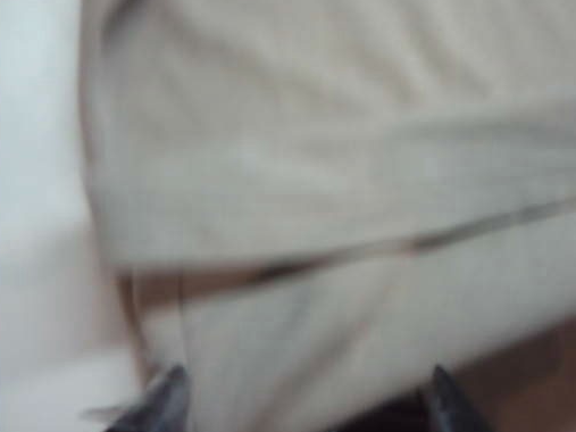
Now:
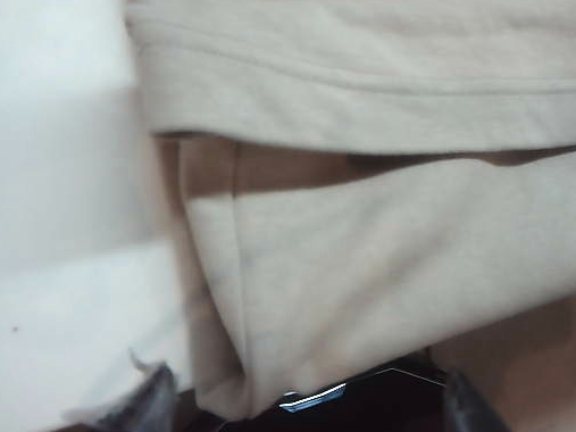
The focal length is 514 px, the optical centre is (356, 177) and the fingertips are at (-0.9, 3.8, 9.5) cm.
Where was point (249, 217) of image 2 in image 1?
[194, 319]
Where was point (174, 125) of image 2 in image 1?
[123, 260]
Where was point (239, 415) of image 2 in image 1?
out of view
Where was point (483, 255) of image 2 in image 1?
[410, 326]
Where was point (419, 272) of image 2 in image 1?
[350, 349]
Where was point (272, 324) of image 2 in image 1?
[218, 411]
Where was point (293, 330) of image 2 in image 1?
[236, 411]
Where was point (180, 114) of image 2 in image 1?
[127, 250]
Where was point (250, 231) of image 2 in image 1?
[195, 331]
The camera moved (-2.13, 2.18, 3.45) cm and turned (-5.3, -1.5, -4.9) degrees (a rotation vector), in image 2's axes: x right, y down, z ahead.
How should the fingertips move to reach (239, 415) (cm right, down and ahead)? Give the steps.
Same point in image 1: out of view, so can't triangulate
Depth by eye ≈ 13.2 cm
Right of the camera = (x - centre x) × depth / focal length = (239 - 356) × 13.2 / 514 = -3.0 cm
Down from the camera = (y - centre y) × depth / focal length = (415 - 177) × 13.2 / 514 = 6.1 cm
From the fingertips = (right, down, depth) - fingertips = (-3.0, 6.1, 13.2) - (-0.9, 3.8, 9.5) = (-2.1, 2.3, 3.7) cm
Would closing now pinch that exact spot? no
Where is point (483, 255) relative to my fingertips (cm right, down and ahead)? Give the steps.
Same point in image 1: (410, 326)
Lens distortion: small
Corrected for the turn = (410, 326) rotated by (5.3, 1.5, 4.9) degrees = (412, 281)
Shift in x = 412 - 483 = -71 px
Pixels from centre = 412 - 356 = 56 px
Depth = (focal length × move right - pixels from centre × move ahead) / shift = (514 × (-2.13) - 56 × 3.45) / (-71) = (-1094.82 - 193.2) / (-71) = -1288.02 / (-71) = 18.1 cm
Right of the camera = (x - centre x) × depth / focal length = (483 - 356) × 18.1 / 514 = 4.5 cm
Down from the camera = (y - centre y) × depth / focal length = (255 - 177) × 18.1 / 514 = 2.7 cm
From the fingertips = (right, down, depth) - fingertips = (4.5, 2.7, 18.1) - (-0.9, 3.8, 9.5) = (5.4, -1.1, 8.6) cm
Would closing now pinch that exact spot? no
